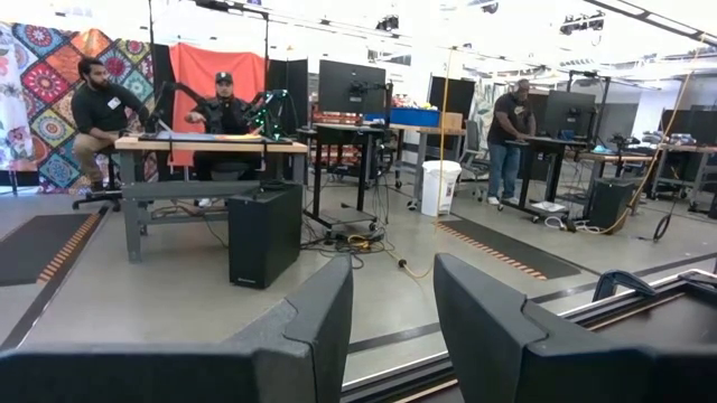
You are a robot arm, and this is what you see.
**How far is point x=343, y=202 from where the picture was taken? Roughly is fine.**
11 ft.

**Verify: point x=320, y=254 has smaller depth from the camera than point x=161, y=309. (Y/N)**
N.

**Camera-to-point x=425, y=241 range? Roughly is fine.**
10 ft.

**Let me know the depth of point x=697, y=153. Roughly is fine.**
15 ft.

**What distance is point x=166, y=253 from the camera at? Roughly is fine.**
8 ft.

**At what distance from the camera does point x=86, y=156 appear? Roughly is fine.**
10 ft.

**Judging from the image, how far is point x=425, y=241 from point x=166, y=253? Roughly is fine.**
6 ft.

**How far apart, point to point, are point x=320, y=254 and point x=86, y=156? Roughly is fine.**
7 ft.

